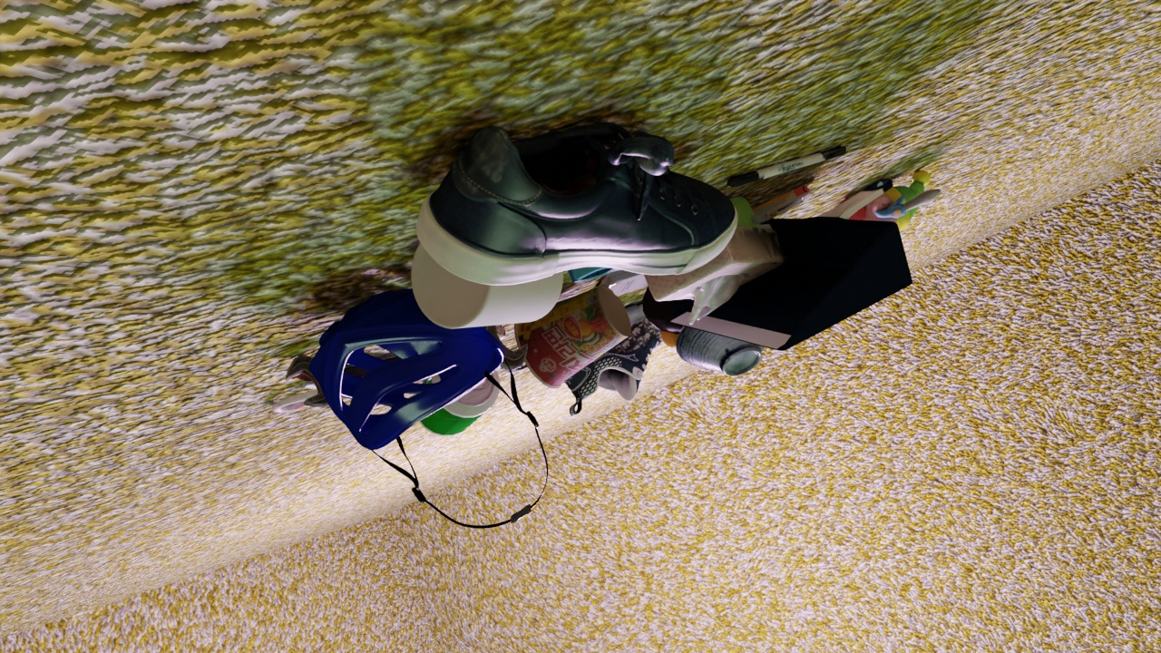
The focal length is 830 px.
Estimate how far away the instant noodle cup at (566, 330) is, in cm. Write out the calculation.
Opposite edges: (525, 363), (625, 308)
Physical span ≈ 13.4 cm
Span in pixels = √((625 - 525)² + (363 - 308)²) = 114 px
Distance = focal length · physical span / span in pixels = 830 · 13.4 / 114 = 97.6 cm
